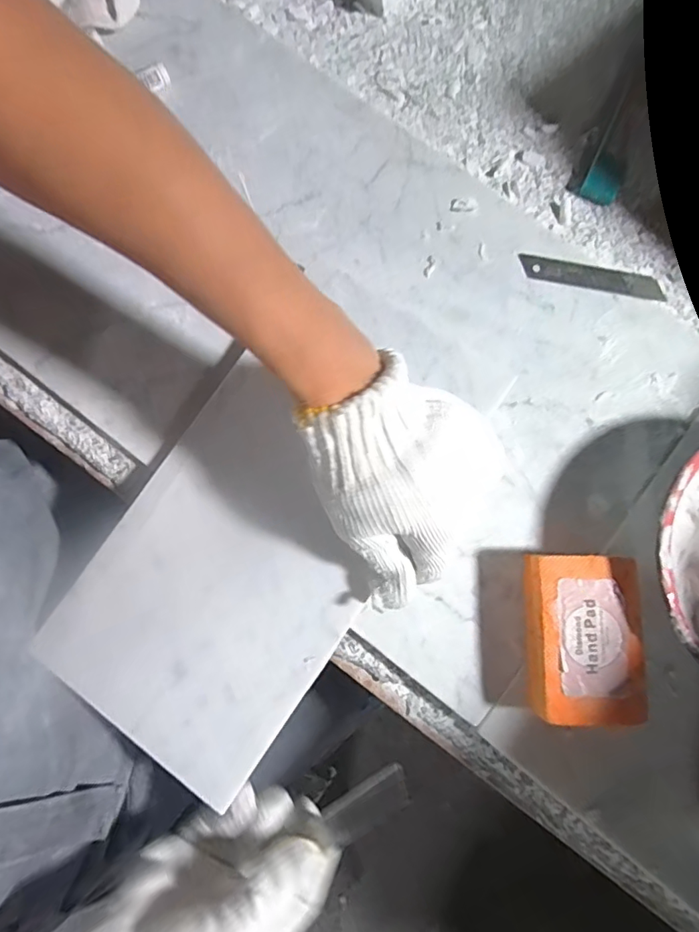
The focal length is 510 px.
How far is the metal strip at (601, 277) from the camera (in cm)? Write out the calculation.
Opposite edges: (521, 265), (662, 291)
Real span ~ 10.2 cm
Span in pixels = sqrt((662 - 521)**2 + (291 - 265)**2) = 143 px
Distance from the camera = focal length * real span / span in pixels = 510 * 10.2 / 143 = 36.4 cm
